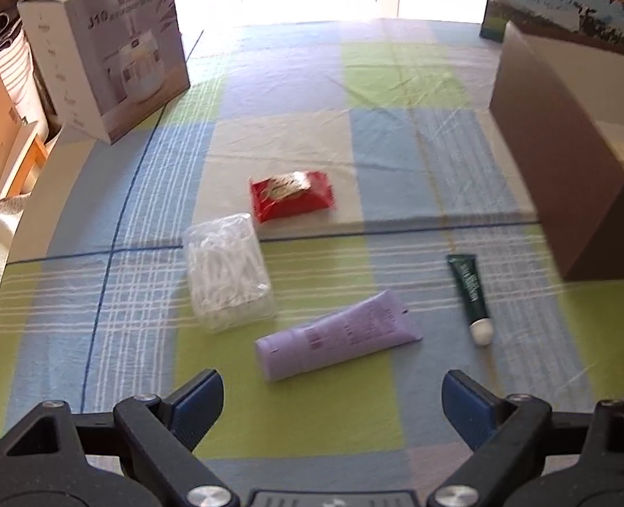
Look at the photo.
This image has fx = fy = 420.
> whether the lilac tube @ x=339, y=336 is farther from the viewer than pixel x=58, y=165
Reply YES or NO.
NO
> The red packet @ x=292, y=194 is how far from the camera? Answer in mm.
approx. 340 mm
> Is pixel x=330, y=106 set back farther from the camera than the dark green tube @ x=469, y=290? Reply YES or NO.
YES
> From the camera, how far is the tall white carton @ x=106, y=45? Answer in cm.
approx. 36.1 cm
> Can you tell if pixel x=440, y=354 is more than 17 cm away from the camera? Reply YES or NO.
YES
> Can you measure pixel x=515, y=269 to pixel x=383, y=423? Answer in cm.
approx. 17.1 cm
